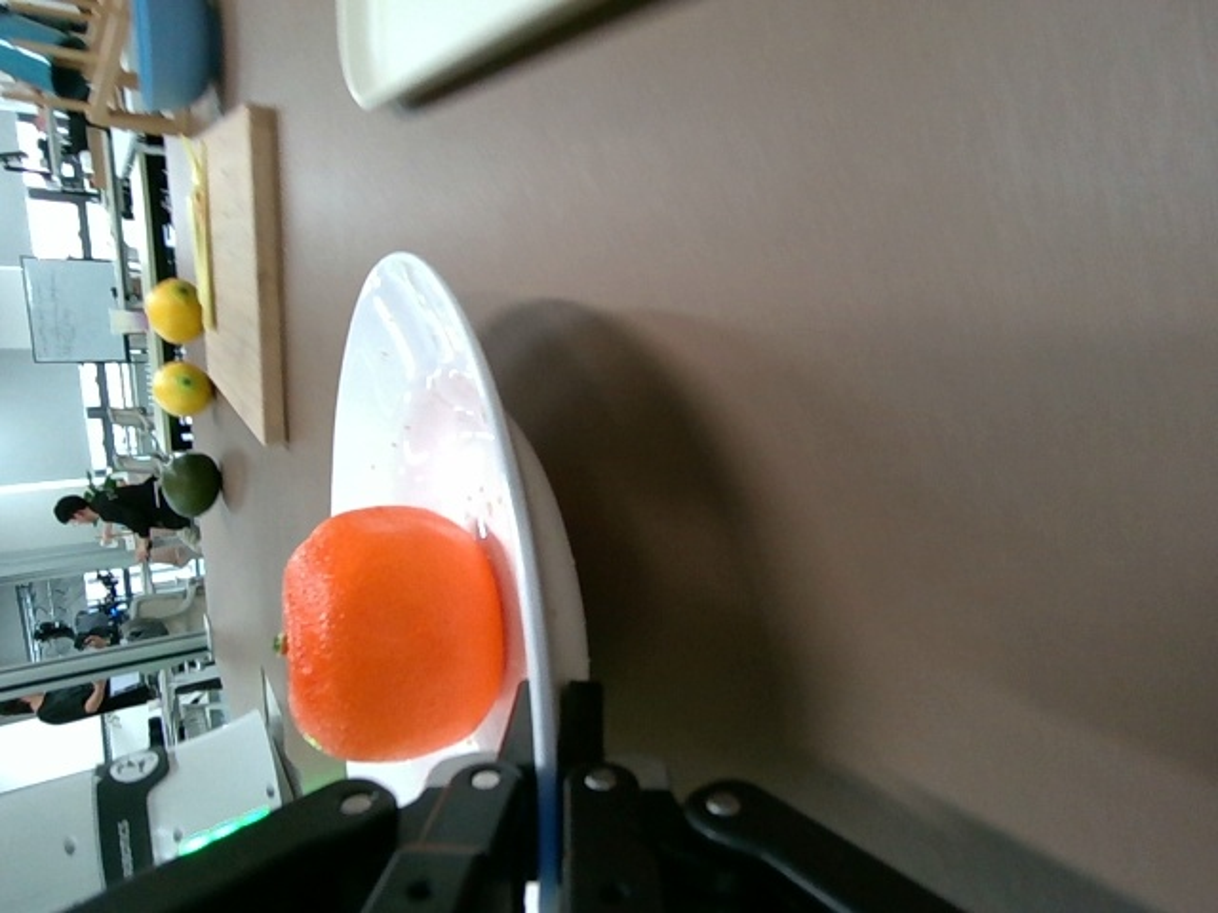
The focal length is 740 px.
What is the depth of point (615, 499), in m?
0.21
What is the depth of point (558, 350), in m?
0.22
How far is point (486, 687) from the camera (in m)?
0.20
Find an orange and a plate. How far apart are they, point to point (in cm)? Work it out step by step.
Orange: pixel (391, 594), depth ≈ 19.1 cm
Plate: pixel (425, 436), depth ≈ 25.3 cm
Gap in the image plane ≈ 4.4 cm
Depth gap = 25.3 − 19.1 = 6.2 cm
Straight-line distance = √(gap in the image plane² + depth gap²) = √(4.4² + 6.2²) = 7.6 cm
